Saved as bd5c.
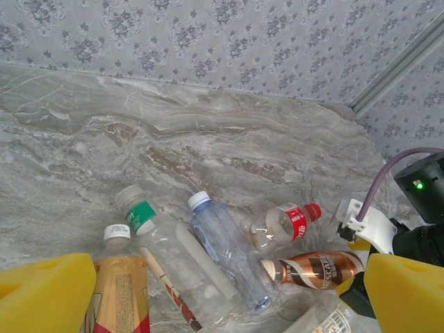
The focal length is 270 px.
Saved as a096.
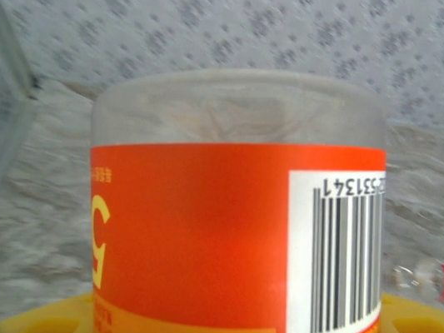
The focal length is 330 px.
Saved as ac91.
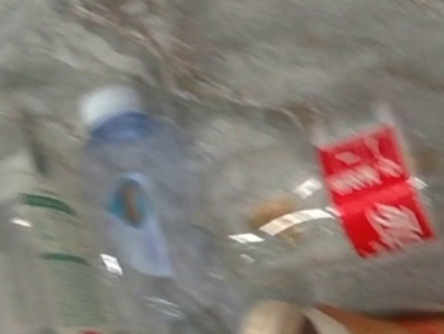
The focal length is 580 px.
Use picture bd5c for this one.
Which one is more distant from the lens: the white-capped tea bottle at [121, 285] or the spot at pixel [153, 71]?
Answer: The spot at pixel [153, 71] is further away.
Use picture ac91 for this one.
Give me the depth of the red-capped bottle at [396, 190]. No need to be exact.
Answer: About 22 centimeters from the camera.
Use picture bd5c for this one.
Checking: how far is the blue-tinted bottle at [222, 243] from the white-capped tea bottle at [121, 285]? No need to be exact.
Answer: Close to 16 centimeters.
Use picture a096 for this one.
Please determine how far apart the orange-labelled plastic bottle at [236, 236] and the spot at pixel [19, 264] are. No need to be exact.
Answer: It's about 49 centimeters.
